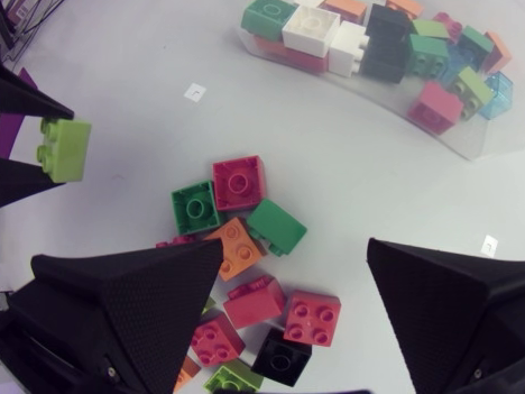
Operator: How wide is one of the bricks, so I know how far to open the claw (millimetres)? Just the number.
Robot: 21
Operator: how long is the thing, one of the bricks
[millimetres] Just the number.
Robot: 32
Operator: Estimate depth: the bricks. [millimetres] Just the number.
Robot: 148
